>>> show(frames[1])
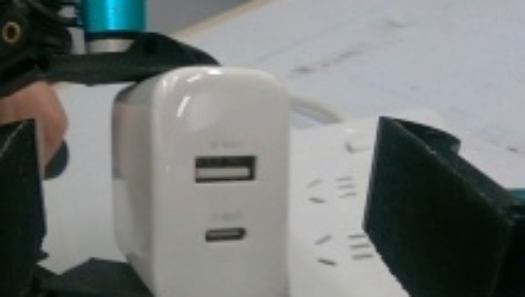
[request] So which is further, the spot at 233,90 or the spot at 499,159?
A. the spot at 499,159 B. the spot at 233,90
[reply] A
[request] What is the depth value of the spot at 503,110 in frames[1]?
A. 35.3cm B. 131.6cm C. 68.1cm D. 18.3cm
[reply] A
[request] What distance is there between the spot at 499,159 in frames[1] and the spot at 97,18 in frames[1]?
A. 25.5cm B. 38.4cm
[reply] A
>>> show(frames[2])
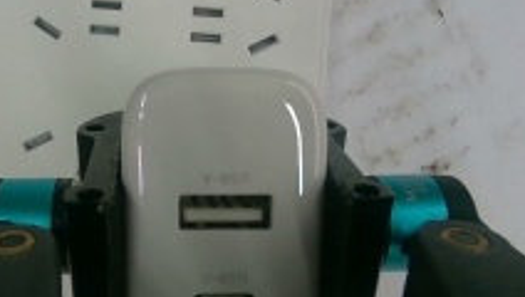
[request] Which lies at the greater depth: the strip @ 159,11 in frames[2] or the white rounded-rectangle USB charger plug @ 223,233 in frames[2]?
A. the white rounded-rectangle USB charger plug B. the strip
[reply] B
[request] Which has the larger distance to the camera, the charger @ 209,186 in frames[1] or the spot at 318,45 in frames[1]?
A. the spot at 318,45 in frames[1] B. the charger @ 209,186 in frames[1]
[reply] A
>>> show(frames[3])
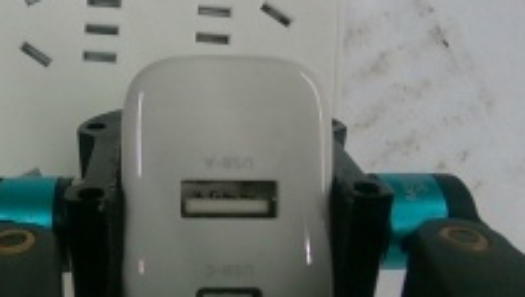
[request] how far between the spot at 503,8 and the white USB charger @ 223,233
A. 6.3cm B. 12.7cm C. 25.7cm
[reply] B
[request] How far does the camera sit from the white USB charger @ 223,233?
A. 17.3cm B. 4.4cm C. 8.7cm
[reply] C
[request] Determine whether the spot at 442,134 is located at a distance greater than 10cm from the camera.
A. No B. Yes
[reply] B
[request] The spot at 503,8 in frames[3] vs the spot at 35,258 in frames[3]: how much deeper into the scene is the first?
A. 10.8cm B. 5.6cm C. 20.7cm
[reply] A
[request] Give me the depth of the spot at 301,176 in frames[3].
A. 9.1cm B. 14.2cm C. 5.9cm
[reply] A
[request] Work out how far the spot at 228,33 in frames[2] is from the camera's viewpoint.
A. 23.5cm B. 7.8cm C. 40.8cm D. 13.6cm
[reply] D
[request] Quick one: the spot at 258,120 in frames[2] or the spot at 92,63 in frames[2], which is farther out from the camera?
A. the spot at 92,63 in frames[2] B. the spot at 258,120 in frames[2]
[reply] A
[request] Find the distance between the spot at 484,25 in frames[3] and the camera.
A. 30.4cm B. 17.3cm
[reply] B
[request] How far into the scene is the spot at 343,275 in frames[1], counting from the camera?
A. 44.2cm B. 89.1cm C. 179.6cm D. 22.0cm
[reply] D
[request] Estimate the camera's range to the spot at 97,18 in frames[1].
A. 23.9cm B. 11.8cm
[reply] B
